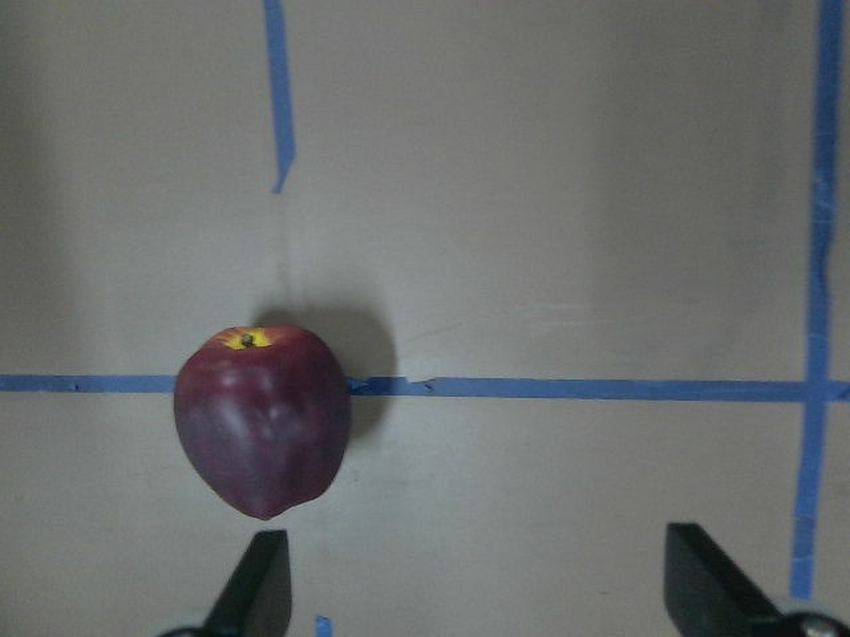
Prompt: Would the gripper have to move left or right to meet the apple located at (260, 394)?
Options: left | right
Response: left

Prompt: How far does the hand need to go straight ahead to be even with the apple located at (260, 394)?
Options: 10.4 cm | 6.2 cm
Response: 10.4 cm

